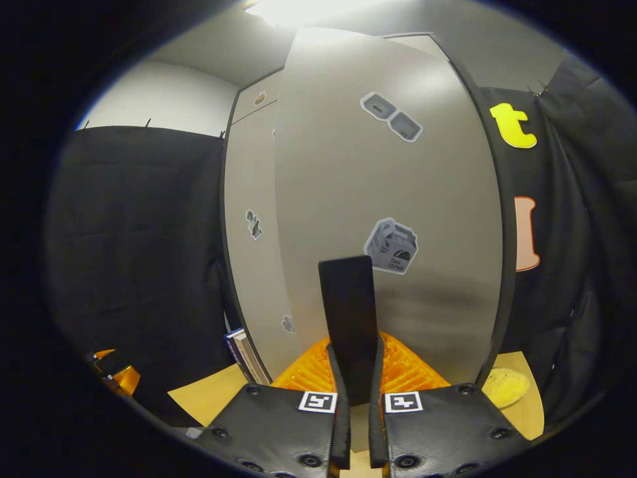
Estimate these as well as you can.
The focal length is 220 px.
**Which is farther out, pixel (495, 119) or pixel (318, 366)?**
pixel (495, 119)

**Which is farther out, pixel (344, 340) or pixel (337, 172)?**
pixel (337, 172)

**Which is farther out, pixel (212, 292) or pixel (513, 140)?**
pixel (212, 292)

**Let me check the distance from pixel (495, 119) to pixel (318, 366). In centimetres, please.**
106.6 centimetres

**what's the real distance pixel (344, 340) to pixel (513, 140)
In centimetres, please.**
99.2 centimetres

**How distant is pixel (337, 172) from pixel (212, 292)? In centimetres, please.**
131.9 centimetres

